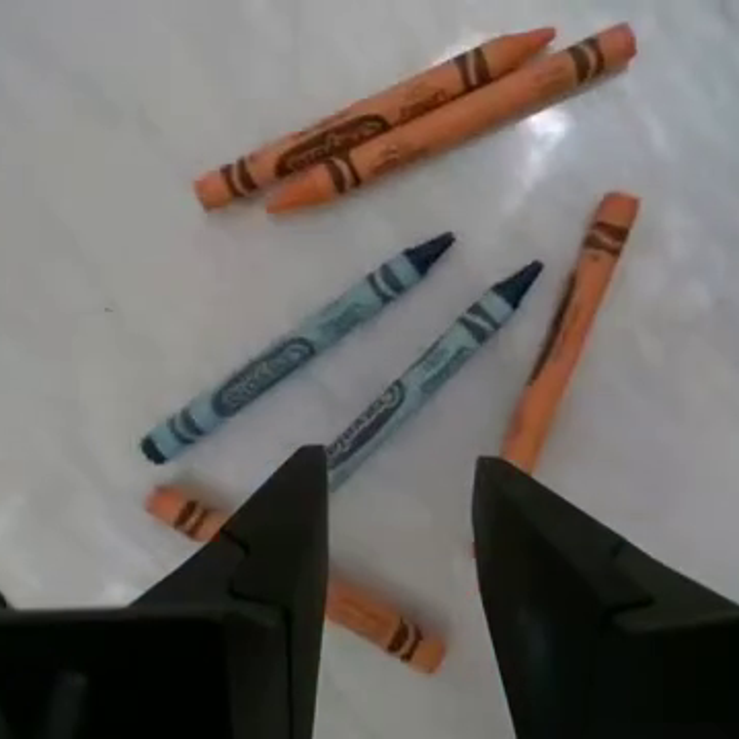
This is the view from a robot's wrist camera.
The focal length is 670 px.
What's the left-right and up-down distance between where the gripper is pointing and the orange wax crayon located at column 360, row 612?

Left by 0.005 meters, down by 0.058 meters

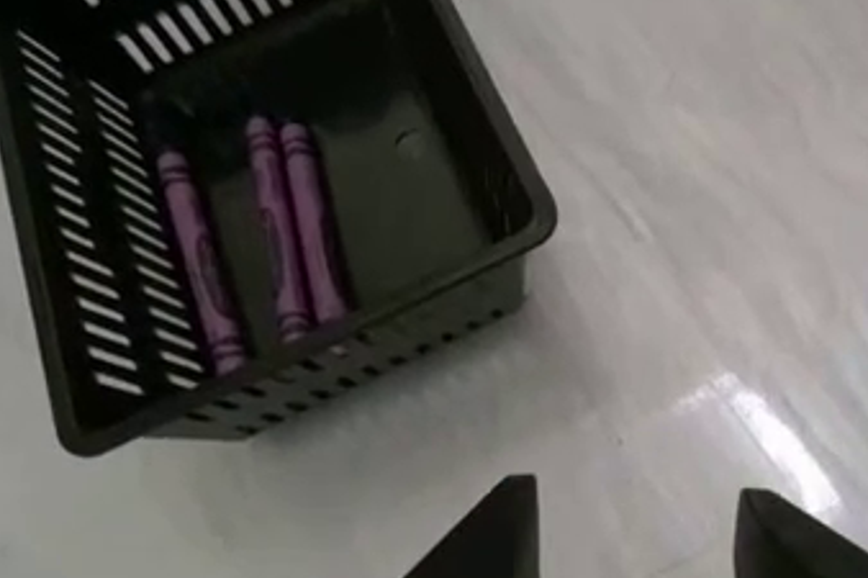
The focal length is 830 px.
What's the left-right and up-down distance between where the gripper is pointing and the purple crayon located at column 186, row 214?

Left by 0.119 meters, up by 0.017 meters

